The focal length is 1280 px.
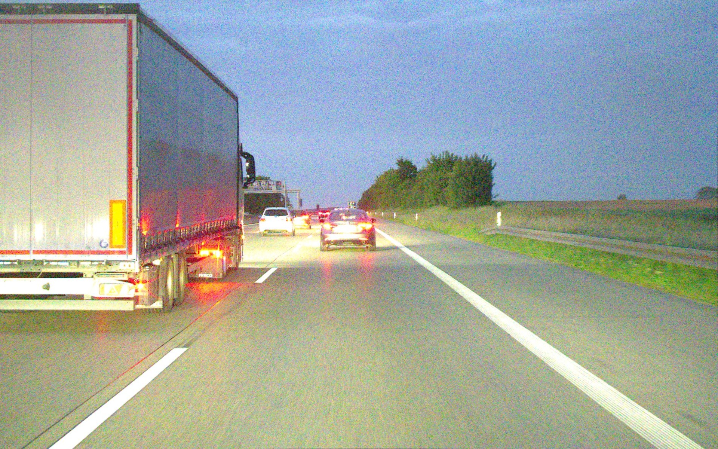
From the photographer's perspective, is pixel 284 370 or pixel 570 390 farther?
pixel 284 370

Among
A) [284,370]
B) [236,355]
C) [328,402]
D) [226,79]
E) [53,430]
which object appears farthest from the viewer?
[226,79]

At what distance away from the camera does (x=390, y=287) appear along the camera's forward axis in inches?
959

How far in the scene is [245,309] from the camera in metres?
19.4

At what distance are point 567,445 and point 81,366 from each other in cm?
600

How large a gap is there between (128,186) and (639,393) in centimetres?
614

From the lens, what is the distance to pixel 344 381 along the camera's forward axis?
11.4 meters

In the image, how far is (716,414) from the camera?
953cm

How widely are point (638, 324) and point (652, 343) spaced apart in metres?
2.43

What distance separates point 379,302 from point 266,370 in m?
8.59

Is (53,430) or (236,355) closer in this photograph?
(53,430)

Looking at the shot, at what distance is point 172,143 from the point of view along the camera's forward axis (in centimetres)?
1713

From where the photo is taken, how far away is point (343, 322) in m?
17.3

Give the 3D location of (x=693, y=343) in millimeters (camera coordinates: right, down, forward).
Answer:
(3812, 1387, 14488)

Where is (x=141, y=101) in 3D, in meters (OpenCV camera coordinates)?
(-2.45, -1.35, 14.64)

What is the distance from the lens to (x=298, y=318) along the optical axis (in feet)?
58.9

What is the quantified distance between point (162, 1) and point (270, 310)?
6.42 metres

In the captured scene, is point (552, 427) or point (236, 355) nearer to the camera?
point (552, 427)

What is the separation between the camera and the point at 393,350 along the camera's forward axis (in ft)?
45.8

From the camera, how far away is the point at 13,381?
11.4 metres

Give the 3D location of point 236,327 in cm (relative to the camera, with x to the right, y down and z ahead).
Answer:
(-153, 137, 1645)

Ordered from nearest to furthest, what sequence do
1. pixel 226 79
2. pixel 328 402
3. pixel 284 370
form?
1. pixel 328 402
2. pixel 284 370
3. pixel 226 79

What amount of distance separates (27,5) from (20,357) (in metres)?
3.75
